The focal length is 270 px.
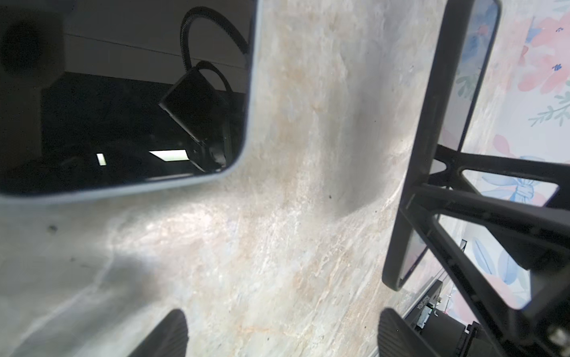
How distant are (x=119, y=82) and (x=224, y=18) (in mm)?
35

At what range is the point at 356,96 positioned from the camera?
0.16 meters

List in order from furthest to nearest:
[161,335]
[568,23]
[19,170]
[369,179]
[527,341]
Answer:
1. [568,23]
2. [369,179]
3. [527,341]
4. [161,335]
5. [19,170]

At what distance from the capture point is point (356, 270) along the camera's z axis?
0.23 metres

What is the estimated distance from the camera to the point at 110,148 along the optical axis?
0.225 feet

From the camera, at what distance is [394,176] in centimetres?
23.7

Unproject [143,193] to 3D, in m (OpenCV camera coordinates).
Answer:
(-0.047, 0.005, 0.089)

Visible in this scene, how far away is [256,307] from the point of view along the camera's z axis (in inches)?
5.86

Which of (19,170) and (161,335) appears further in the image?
(161,335)

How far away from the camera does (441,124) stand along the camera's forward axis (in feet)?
0.39

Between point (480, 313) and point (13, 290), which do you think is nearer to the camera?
point (13, 290)

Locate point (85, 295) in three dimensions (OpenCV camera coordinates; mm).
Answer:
(-63, 34, 85)

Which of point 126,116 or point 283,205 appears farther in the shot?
point 283,205

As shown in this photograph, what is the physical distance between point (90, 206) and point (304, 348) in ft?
0.60

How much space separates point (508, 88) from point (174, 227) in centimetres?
66.0

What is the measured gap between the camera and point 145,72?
69 millimetres

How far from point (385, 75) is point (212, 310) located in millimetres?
164

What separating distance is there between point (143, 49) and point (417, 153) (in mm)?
117

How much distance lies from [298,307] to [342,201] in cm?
7.2

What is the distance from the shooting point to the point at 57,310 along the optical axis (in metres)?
0.08

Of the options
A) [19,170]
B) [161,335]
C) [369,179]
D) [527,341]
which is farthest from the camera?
[369,179]

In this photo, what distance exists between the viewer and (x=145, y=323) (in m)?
0.10

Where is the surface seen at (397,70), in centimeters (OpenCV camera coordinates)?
(8.0, -7.1, 18.8)
